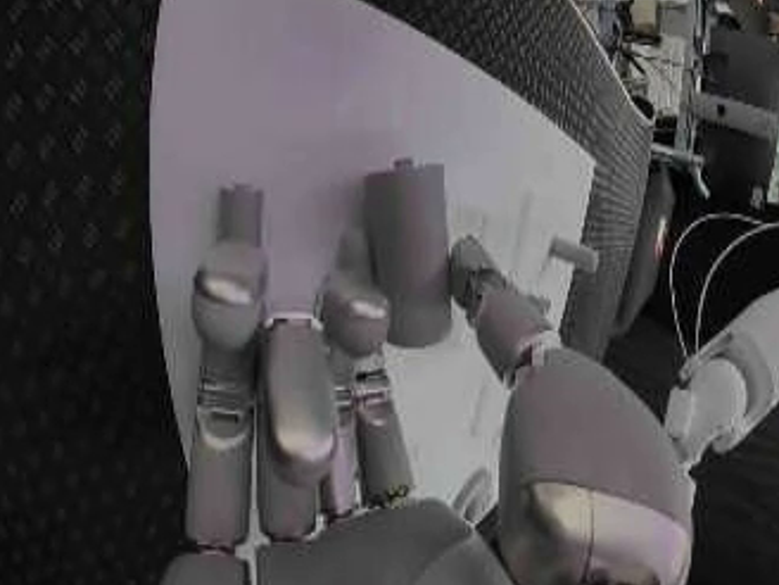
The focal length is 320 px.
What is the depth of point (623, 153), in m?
0.406
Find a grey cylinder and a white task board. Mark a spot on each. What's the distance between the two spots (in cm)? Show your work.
Grey cylinder: pixel (407, 229), depth ≈ 12.4 cm
White task board: pixel (293, 86), depth ≈ 10.1 cm
Gap across the image ≈ 5.9 cm
Depth gap = 12.4 − 10.1 = 2.3 cm
Distance = √(gap across the image² + depth gap²) = √(5.9² + 2.3²) = 6.3 cm
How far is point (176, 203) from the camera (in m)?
0.085
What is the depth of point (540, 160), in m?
0.229
